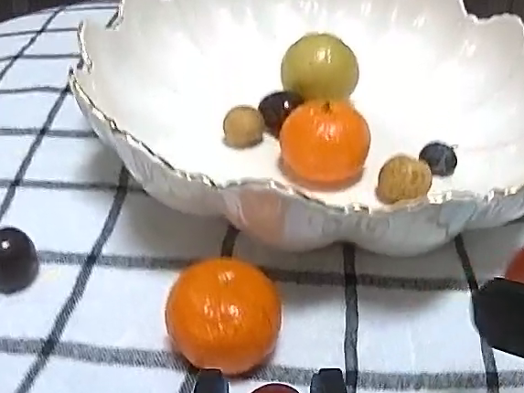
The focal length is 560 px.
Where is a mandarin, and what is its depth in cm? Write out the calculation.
Position in the image: (220, 313)
Endpoints: (167, 301), (279, 327)
Size in pixels = sqrt((279 - 167)^2 + (327 - 301)^2) = 115 px
Physical size ≈ 4.2 cm
Distance = focal length * physical size / size in pixels = 560 * 4.2 / 115 = 20.5 cm
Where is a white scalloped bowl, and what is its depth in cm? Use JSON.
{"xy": [155, 81], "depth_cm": 33.2}
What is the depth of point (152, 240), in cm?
26.4
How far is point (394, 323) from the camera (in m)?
0.234
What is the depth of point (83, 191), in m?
0.288
